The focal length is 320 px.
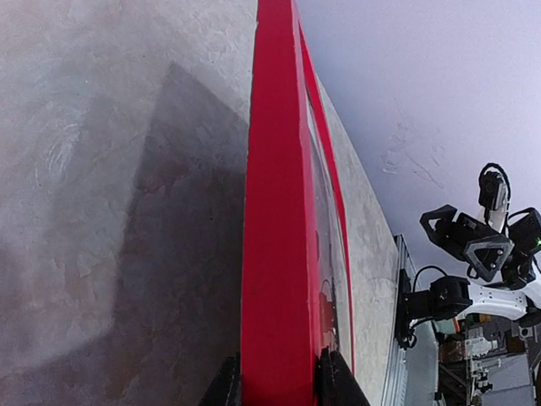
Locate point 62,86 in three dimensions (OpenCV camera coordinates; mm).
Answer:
(-134, -76, 168)

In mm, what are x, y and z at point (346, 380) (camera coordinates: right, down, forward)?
(19, 45, 72)

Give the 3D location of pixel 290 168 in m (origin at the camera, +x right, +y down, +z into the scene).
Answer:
(0.007, -0.011, 0.107)

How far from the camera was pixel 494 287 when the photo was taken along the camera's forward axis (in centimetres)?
58.2

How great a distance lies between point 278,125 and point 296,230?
0.136ft

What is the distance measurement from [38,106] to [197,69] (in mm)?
169

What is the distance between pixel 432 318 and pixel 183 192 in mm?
598

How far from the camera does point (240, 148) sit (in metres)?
0.314

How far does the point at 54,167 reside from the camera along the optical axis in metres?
0.156

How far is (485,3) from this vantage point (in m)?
0.443

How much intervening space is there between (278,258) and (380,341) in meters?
0.502

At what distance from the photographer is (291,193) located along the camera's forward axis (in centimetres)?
10.3

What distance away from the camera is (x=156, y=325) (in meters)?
0.186

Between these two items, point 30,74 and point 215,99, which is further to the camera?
point 215,99

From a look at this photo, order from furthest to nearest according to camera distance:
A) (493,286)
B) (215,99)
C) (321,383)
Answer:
1. (493,286)
2. (215,99)
3. (321,383)

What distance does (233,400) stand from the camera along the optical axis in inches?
2.68

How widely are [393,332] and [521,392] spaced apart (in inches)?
138.99

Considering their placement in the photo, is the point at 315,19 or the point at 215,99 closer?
the point at 215,99

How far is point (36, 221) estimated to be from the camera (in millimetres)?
141

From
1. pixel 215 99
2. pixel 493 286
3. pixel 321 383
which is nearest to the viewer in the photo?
pixel 321 383

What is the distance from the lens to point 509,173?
60.9 cm

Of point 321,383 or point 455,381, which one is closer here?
point 321,383

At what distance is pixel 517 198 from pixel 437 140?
26.9 centimetres
